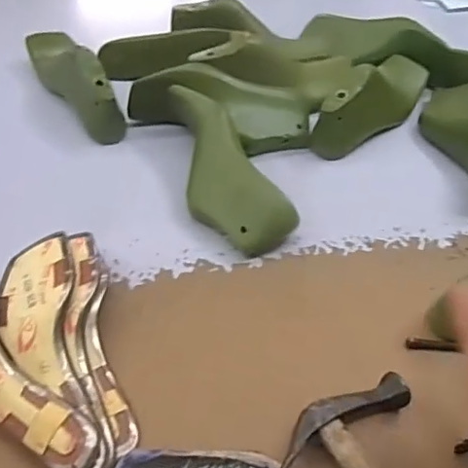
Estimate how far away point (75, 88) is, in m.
0.684
